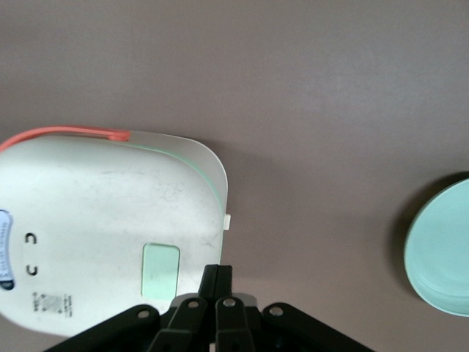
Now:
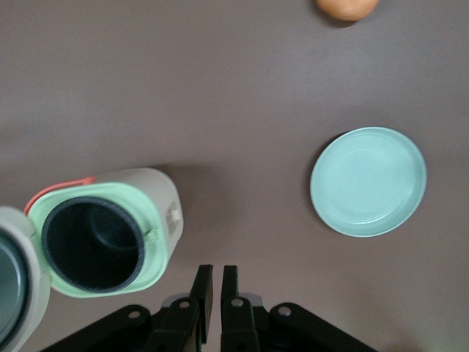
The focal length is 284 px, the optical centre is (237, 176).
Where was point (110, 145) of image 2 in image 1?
[148, 92]
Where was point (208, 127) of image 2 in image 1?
[297, 108]
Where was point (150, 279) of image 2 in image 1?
hidden
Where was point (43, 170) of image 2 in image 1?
[39, 99]
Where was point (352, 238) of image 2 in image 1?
[428, 308]
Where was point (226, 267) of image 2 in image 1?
on the gripper
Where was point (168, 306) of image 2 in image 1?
on the gripper
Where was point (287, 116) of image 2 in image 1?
[409, 126]
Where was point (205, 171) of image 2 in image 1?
[271, 167]
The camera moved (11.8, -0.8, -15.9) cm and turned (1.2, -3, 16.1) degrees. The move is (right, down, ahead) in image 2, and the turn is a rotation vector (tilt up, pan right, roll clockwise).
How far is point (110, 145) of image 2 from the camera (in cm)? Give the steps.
Match in image 1: (148, 92)
Lens distortion: small
Without the rotation = (148, 92) rotated by (-1.2, 3, -16.1) degrees = (146, 125)
Shift in x = 146 - 110 = 36 px
Pixels from centre = 146 - 237 = -91 px
Depth = (focal length × move right - pixels from centre × move ahead) / shift = (284 × 11.8 - (-91) × (-15.9)) / 36 = (3351.2 - 1446.9) / 36 = 1904.3 / 36 = 52.9 cm
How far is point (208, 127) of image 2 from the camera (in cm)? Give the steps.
Match in image 1: (297, 108)
Lens distortion: small
Without the rotation = (297, 108) rotated by (-1.2, 3, -16.1) degrees = (292, 97)
Shift in x = 292 - 208 = 84 px
Pixels from centre = 292 - 237 = 55 px
Depth = (focal length × move right - pixels from centre × move ahead) / shift = (284 × 11.8 - 55 × (-15.9)) / 84 = (3351.2 - (-874.5)) / 84 = 4225.7 / 84 = 50.3 cm
